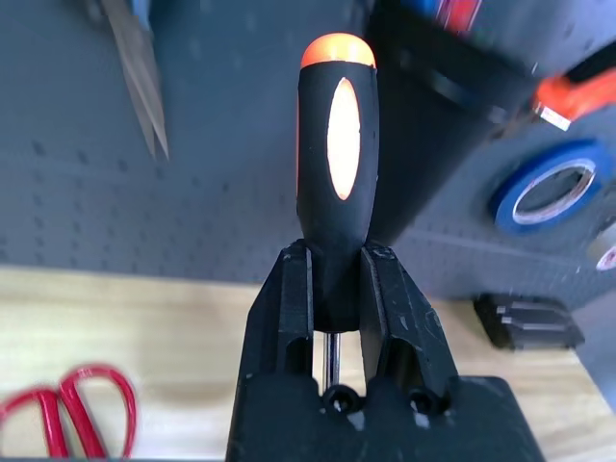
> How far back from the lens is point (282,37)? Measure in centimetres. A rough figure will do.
Around 21 centimetres
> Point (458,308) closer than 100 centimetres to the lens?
Yes
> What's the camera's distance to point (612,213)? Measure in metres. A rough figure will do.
Around 0.46 metres
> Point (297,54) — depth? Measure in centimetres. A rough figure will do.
Around 22 centimetres
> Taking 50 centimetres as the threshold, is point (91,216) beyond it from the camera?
No
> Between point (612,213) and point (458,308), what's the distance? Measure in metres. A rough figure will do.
Around 0.22 metres
